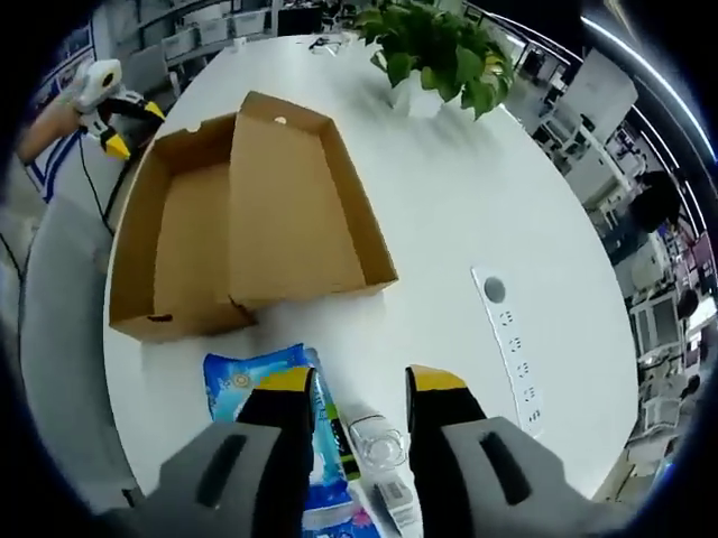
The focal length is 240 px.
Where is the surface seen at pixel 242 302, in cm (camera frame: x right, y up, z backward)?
(-9.1, -2.9, -16.6)

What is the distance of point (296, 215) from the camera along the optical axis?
0.819 feet

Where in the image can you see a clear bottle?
[379, 444]

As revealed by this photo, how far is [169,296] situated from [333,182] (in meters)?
0.28

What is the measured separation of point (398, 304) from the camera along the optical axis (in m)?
0.27

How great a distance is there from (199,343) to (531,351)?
1.462ft

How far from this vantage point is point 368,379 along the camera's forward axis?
23.2 centimetres

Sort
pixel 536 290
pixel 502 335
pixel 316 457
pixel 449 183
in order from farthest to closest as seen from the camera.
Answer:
pixel 449 183 > pixel 536 290 > pixel 502 335 > pixel 316 457

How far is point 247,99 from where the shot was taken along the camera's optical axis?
25.5 cm

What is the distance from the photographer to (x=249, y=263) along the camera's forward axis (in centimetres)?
18.5

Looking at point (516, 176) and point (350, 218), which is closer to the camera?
point (350, 218)

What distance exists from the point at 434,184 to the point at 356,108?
0.892 feet

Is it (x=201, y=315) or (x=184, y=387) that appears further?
(x=184, y=387)

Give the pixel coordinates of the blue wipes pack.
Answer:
[259, 379]

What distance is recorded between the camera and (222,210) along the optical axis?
0.956 ft

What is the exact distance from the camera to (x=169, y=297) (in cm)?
22.8

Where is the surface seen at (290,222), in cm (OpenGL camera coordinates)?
(-7.4, 4.5, -23.9)

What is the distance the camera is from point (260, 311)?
0.807 ft

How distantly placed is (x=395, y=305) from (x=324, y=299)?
0.08 meters
